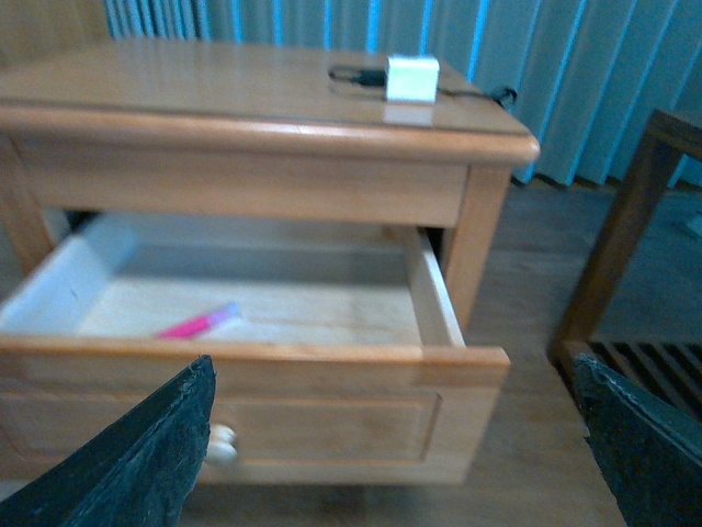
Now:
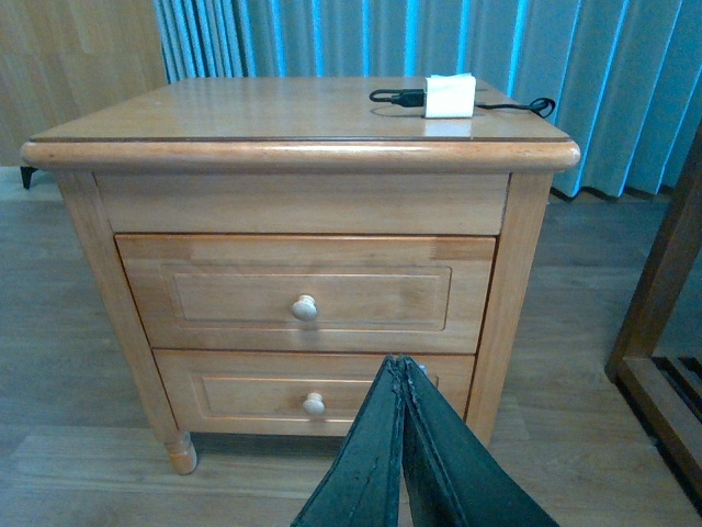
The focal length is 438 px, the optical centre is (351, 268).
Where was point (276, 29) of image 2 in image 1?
out of view
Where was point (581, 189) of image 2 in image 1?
[534, 176]
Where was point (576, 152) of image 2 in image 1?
[535, 147]
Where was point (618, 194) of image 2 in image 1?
[568, 183]
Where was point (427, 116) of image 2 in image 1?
[387, 99]
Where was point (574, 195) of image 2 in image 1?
[526, 181]
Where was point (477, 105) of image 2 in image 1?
[440, 91]
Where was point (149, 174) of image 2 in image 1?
[82, 145]
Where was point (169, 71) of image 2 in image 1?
[112, 24]
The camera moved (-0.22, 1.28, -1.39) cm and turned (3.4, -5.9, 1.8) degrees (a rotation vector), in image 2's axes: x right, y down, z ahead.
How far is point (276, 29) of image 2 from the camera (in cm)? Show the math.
Match in image 1: out of view, so can't triangulate
Estimated depth ~ 128.2 cm
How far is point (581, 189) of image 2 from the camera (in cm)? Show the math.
Match in image 1: (534, 176)
Lens distortion: small
Without the rotation = (534, 176) rotated by (-3.4, 5.9, -1.8) degrees = (584, 192)
Shift in x = 584 - 581 = 3 px, too small to triangulate
Estimated depth ~ 159.0 cm
